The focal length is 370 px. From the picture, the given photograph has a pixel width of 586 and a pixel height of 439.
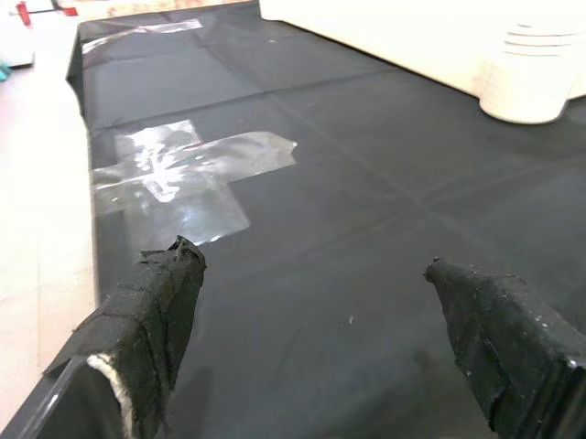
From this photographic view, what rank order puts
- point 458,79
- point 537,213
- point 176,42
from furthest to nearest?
point 176,42, point 458,79, point 537,213

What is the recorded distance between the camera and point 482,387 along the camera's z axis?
7.9 cm

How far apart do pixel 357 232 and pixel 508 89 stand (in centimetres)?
22.7

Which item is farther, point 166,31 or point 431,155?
point 166,31

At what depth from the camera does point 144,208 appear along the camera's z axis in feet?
0.85

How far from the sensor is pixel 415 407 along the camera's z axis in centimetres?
15.4

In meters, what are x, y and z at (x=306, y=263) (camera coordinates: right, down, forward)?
(0.005, 0.026, 0.217)

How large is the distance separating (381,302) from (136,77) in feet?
1.45

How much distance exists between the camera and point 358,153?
31.5cm

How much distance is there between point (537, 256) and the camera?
0.22 m

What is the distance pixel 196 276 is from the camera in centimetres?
9.6

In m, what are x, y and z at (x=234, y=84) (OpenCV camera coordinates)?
(-0.075, -0.163, 0.448)

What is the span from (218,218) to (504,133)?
265mm

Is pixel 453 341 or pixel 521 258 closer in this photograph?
pixel 453 341

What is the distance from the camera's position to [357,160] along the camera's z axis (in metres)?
0.30

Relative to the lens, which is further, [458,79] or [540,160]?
[458,79]

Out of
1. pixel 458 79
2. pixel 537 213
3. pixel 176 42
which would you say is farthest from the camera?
pixel 176 42

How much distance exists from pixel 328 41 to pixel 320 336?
1.740ft

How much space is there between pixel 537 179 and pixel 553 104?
11.0 cm

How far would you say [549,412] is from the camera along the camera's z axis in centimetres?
6.3

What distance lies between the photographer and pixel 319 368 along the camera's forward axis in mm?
168

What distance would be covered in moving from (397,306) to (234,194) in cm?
14.0

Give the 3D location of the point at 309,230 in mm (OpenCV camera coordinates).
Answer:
(8, 7, 240)
